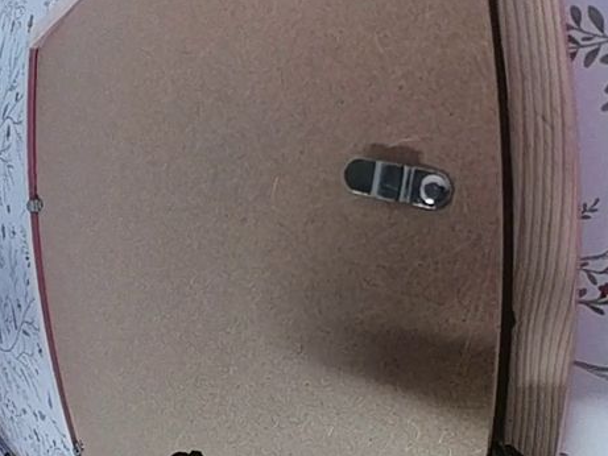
The distance between the lens and the backing board at pixel (255, 261) is 0.159 meters.
The wood rail at pixel (532, 195) appears at a camera distance of 0.100 meters.
When the surface at (91, 203) and the surface at (331, 294) are compared by distance to the camera, the closer is the surface at (331, 294).
Weighing the surface at (427, 434) against the surface at (143, 66) for camera distance, the nearer is the surface at (427, 434).
As the crow flies, the surface at (409, 81) to the backing board at pixel (255, 261) is 0.081 meters.
From the lens, the surface at (409, 81) is about 0.117 meters away.
